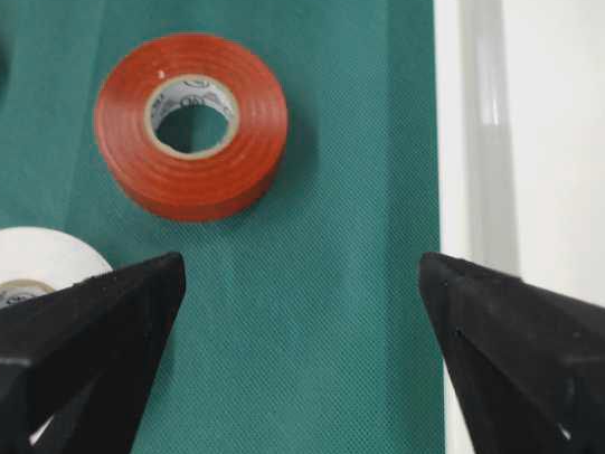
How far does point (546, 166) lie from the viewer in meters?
0.30

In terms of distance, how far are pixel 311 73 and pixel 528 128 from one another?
0.10 m

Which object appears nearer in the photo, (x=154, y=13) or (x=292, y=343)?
(x=292, y=343)

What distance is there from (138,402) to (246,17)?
0.23 meters

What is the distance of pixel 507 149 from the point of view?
0.30m

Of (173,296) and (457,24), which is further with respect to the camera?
(457,24)

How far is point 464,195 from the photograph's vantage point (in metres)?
0.25

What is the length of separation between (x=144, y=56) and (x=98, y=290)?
0.19m

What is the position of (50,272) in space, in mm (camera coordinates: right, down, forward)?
(-88, 16, 254)

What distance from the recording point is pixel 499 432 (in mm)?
119

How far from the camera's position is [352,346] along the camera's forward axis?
27.0 cm

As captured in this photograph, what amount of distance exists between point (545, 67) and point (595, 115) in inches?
1.19

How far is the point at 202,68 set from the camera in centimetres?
28.7

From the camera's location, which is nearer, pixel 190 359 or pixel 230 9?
pixel 190 359

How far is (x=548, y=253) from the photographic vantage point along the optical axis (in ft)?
0.95

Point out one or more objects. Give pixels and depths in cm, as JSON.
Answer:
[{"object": "white roll", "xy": [13, 261], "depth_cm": 25.5}, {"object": "red-orange roll", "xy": [249, 145], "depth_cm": 27.7}]

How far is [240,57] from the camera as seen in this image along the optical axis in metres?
0.29

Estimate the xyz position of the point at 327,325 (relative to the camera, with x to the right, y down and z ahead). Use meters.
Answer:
(0.009, 0.037, 0.273)
